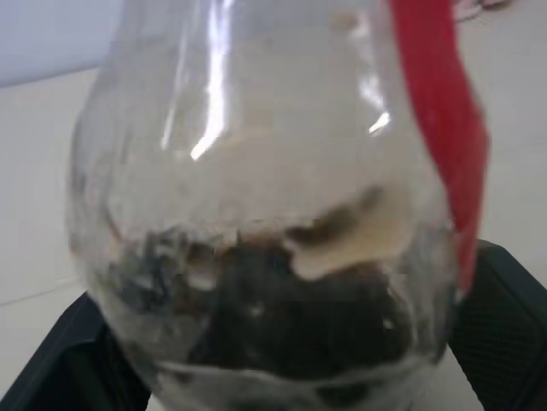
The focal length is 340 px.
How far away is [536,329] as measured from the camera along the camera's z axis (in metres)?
0.058

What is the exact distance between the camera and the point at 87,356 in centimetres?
6.2

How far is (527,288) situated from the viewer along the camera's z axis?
64 millimetres

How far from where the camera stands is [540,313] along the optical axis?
0.193 feet

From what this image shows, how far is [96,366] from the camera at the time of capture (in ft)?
0.205

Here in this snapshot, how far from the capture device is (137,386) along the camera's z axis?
0.072m

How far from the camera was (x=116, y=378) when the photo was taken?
0.065m

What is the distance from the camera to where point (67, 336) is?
6.3 cm
